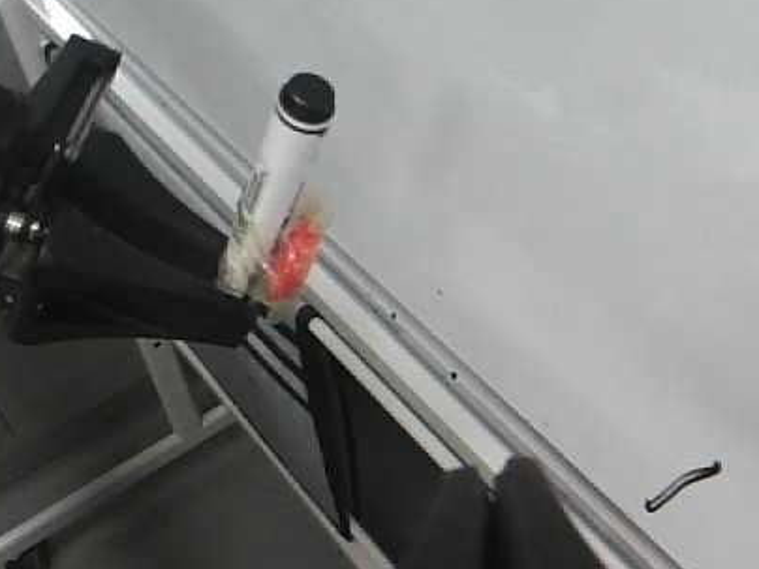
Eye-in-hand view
I'm curious how wide the white marker at (303, 115) is. Give it in inches. Digits only.
0.5

What's the depth of the white marker at (303, 115) in this frame, in inches? Digits only.
9.8

